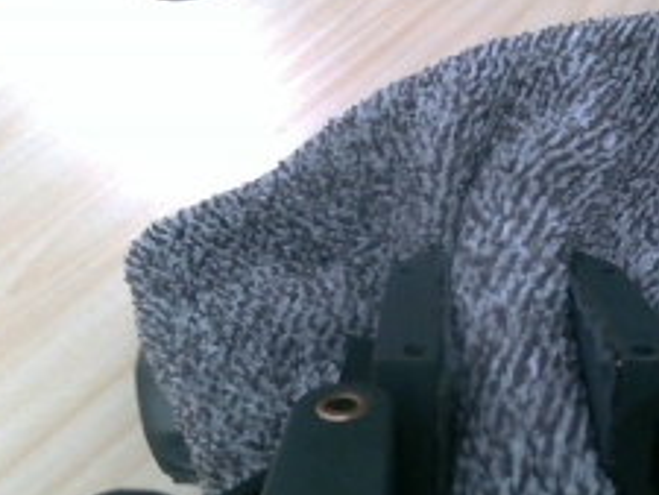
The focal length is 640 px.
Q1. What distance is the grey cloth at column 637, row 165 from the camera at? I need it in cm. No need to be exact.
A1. 10 centimetres

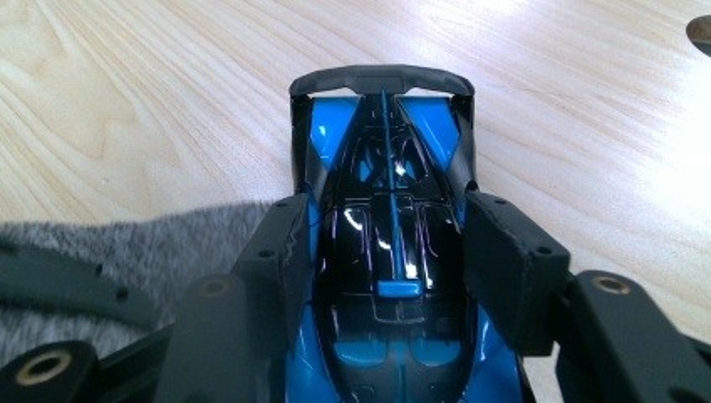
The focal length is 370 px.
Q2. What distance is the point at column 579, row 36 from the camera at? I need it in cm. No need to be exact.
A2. 20 centimetres

